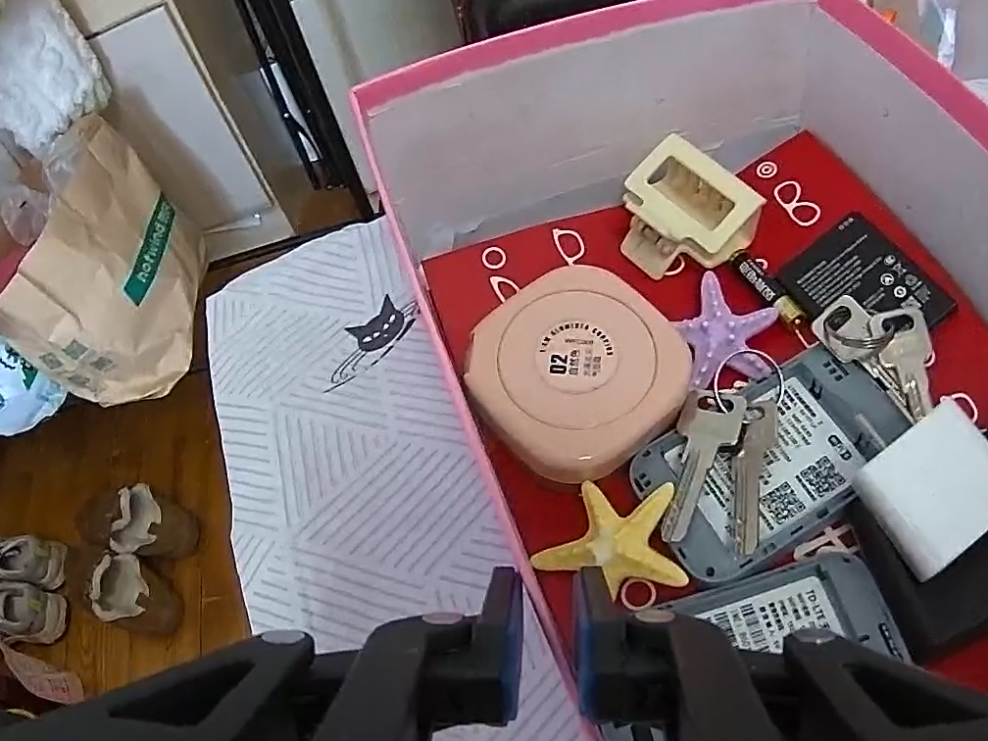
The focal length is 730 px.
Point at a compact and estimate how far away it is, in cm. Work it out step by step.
Pixel: (578, 371)
Edges: (498, 435), (656, 309)
Size in pixels = √((656 − 498)² + (435 − 309)²) = 202 px
Real size ≈ 7.3 cm
Distance from the camera = focal length × real size / size in pixels = 730 × 7.3 / 202 = 26.4 cm
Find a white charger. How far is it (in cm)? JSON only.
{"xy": [937, 486], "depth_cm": 19.6}
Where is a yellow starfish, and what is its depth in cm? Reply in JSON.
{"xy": [617, 544], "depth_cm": 23.9}
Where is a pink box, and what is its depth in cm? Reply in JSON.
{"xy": [496, 137], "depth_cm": 27.5}
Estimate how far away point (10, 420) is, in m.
0.92
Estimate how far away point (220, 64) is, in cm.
99.5
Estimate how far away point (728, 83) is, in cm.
29.1
